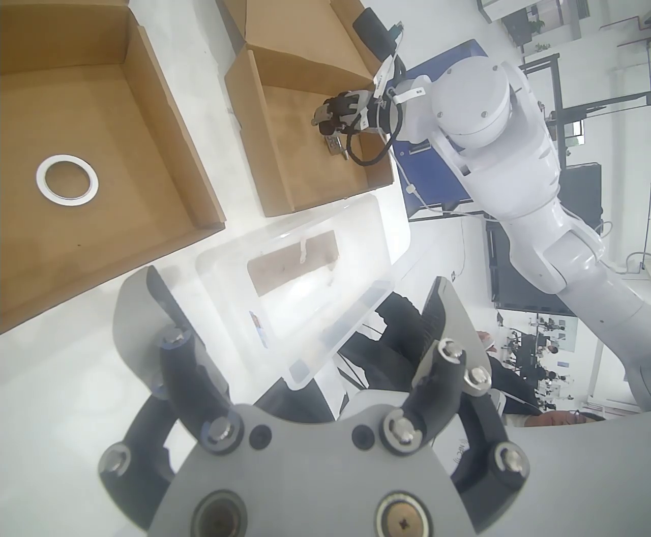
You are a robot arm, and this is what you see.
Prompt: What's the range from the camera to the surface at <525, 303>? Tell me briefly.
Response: Close to 420.9 centimetres.

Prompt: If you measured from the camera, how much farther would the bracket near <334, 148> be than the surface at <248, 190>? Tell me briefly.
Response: The bracket near <334, 148> sits 11.6 centimetres further back.

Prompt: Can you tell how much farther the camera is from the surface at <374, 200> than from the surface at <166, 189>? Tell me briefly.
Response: 16.4 centimetres farther.

